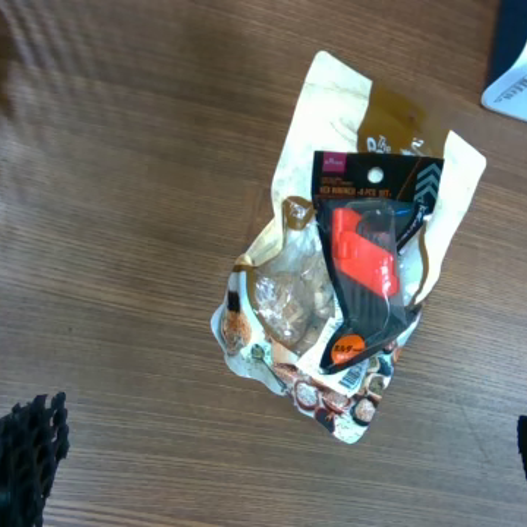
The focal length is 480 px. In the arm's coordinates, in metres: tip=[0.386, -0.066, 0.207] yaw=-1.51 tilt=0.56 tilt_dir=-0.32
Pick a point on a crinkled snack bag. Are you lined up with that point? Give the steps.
Crinkled snack bag: at (333, 280)
Spot straight below the gripper: (209, 337)
Gap right in the picture: about 0.072 m
Gap up in the picture: about 0.037 m
Picture right, in the arm's axes = (cos(yaw), sin(yaw)) = (cos(-1.51), sin(-1.51)) = (0.061, -0.998)
Picture up, in the arm's axes = (-sin(yaw), cos(yaw)) = (0.998, 0.061)
Move = gap right * picture right + gap up * picture up = 0.072 * (0.061, -0.998) + 0.037 * (0.998, 0.061) = (0.041, -0.070) m
New position = tip + move = (0.386, -0.066) + (0.041, -0.070) = (0.427, -0.136) m
Distance to move = sqrt(0.041^2 + (-0.070)^2) = 0.081 m
Lined up (within 0.02 m)? 0.081 >= 0.02, so no
